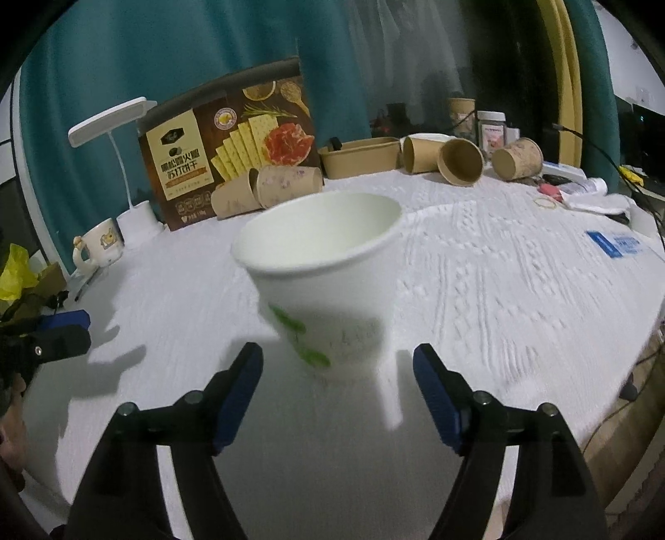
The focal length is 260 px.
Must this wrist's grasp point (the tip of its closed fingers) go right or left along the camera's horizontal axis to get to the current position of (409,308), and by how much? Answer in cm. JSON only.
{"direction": "right", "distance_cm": 4.8}

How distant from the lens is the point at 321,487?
0.279ft

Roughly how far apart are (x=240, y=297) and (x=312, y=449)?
0.15 meters

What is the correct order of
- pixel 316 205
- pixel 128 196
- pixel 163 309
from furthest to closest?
pixel 128 196 > pixel 163 309 > pixel 316 205

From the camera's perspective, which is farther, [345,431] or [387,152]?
[387,152]

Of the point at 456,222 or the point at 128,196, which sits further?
the point at 128,196

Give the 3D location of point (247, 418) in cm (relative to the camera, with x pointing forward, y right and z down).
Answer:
(12.0, -4.9, 7.8)

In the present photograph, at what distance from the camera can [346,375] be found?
4.91 inches

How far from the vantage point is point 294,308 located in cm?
9.1

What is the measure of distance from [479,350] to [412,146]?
1.273ft

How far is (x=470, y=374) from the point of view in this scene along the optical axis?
0.381ft

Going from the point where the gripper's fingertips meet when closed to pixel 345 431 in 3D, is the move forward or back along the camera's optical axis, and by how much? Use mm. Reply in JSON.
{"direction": "back", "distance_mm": 22}

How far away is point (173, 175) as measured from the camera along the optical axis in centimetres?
38.0

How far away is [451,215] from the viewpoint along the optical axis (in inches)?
10.30

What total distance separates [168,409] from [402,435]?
9.9 cm

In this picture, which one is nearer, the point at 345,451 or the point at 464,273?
the point at 345,451

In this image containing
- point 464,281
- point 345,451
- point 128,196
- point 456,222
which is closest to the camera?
point 345,451

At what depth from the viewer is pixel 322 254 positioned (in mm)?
131

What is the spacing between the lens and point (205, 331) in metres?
0.18

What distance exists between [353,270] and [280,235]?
0.06 metres

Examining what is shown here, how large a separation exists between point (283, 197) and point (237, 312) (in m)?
0.22

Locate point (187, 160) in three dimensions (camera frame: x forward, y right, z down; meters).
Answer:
(0.372, -0.272, -0.215)

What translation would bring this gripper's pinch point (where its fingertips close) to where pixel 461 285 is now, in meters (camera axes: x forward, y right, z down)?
(0.043, 0.091, -0.030)

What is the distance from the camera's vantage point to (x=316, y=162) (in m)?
0.43

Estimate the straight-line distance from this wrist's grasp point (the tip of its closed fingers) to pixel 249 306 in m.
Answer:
0.10

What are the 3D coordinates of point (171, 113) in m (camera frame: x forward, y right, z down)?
(0.313, -0.297, -0.297)

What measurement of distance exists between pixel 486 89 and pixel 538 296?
3.794 ft
